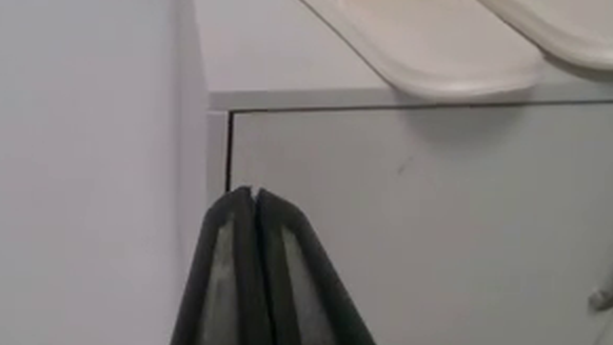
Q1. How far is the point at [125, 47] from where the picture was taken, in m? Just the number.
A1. 0.50

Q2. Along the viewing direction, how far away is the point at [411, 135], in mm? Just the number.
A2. 292

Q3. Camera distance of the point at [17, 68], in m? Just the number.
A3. 0.49

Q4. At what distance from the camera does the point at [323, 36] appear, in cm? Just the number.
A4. 30

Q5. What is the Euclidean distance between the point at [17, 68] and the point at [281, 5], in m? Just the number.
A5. 0.26

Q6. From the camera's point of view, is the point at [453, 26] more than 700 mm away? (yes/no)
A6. No.

